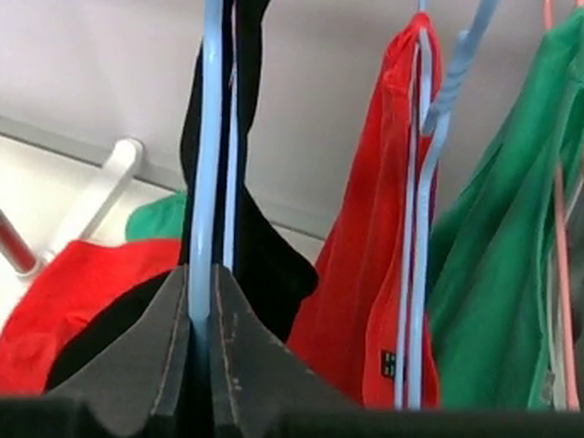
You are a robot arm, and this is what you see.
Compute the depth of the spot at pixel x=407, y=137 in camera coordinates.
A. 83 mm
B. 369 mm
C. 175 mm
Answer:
B.
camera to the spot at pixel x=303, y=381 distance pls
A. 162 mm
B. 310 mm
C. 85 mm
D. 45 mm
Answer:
C.
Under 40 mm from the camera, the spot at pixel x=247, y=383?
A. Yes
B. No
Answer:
B.
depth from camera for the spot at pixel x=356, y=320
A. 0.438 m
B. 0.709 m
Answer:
A.
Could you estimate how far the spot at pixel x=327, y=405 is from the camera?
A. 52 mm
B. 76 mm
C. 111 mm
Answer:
B.
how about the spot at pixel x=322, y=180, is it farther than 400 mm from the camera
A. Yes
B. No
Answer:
A.
